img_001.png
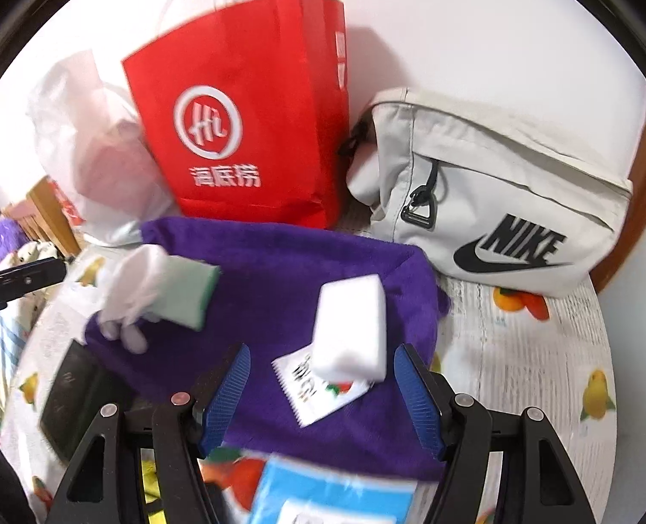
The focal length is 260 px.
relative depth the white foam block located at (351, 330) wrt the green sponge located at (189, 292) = -5.7 centimetres
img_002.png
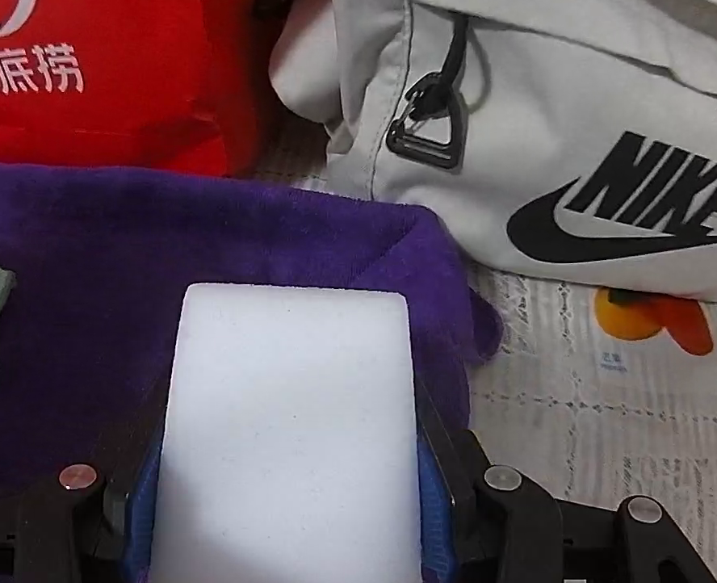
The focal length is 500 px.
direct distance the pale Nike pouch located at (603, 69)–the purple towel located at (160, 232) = 21.8 centimetres
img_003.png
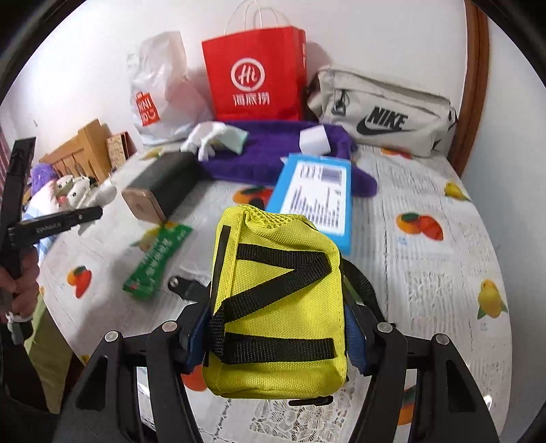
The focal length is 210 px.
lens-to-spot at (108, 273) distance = 23.2 centimetres
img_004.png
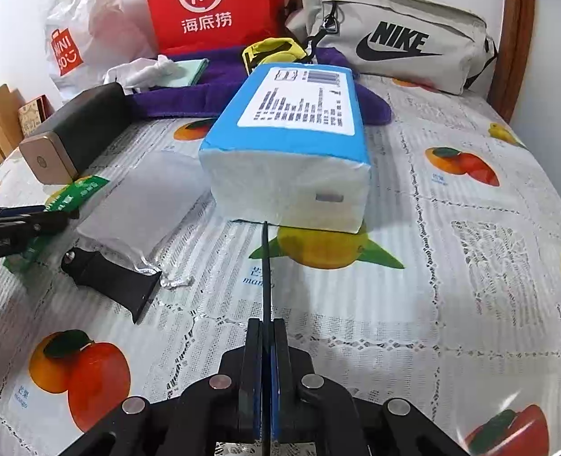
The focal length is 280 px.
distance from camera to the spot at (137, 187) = 20.6 centimetres
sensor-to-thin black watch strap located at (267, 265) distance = 14.4 centimetres
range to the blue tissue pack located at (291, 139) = 13.4 centimetres
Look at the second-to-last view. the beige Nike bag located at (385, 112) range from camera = 35.5 centimetres
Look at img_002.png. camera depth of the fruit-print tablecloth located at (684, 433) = 20.4 centimetres
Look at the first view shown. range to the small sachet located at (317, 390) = 18.7 centimetres
